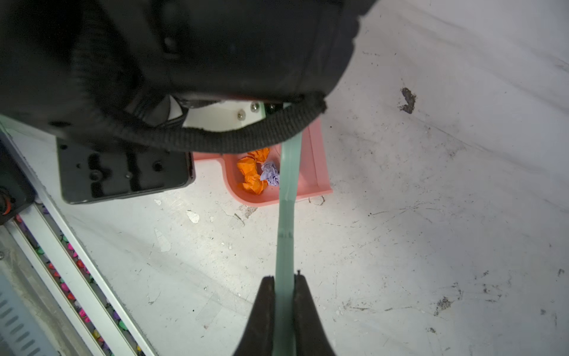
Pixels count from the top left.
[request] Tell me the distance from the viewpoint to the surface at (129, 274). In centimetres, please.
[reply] Approx. 24.4 cm
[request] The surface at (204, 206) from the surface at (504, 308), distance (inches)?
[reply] Approx. 16.4 in
